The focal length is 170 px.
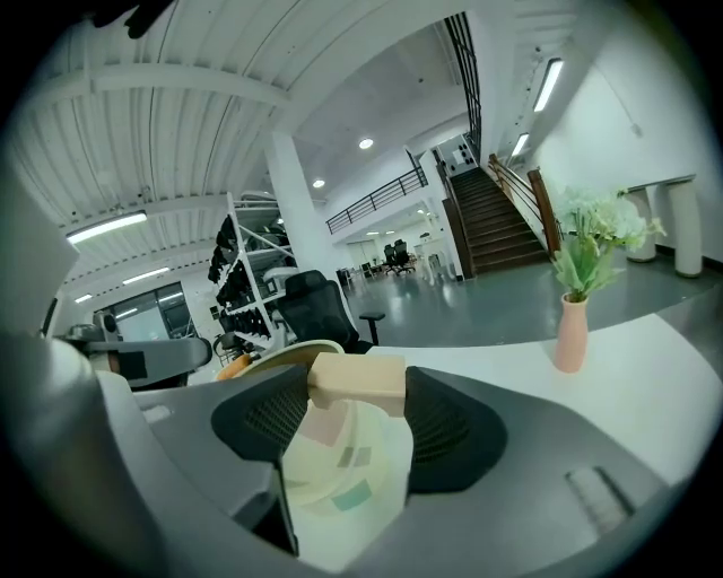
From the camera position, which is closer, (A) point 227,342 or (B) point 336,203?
(A) point 227,342

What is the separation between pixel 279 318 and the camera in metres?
1.62

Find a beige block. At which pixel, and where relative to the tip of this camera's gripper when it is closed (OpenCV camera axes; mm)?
[356, 383], offset (5, 2, -20)

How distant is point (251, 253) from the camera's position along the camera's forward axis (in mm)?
1274

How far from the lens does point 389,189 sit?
594.4 cm

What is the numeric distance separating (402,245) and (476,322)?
4032 mm

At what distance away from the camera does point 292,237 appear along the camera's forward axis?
1456 millimetres

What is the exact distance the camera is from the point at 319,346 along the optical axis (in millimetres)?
247

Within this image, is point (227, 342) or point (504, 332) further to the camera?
point (227, 342)

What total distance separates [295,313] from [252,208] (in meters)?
1.04

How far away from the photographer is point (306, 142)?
4.37 meters

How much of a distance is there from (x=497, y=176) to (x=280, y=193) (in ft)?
14.59

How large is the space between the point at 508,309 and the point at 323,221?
7.59 m

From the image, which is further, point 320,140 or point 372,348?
point 320,140

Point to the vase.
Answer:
(571, 333)

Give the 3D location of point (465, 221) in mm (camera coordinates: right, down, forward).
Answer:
(2201, -1271, 3089)

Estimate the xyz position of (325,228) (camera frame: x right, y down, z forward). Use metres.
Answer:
(-1.535, -2.508, 7.550)

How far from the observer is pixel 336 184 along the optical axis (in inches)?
271.67

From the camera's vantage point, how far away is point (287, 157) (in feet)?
4.46
